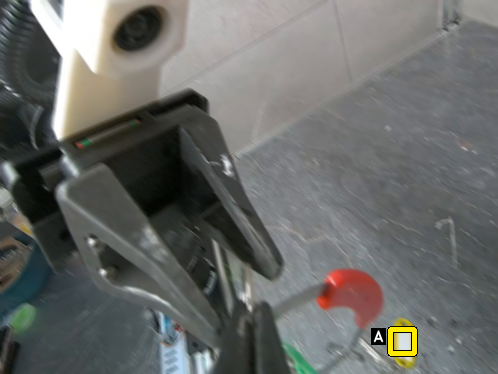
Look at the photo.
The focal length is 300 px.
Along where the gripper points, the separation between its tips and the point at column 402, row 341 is 156 millimetres.
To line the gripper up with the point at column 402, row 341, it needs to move 180 millimetres to the right.
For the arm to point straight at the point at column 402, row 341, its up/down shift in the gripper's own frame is 269 millimetres down.
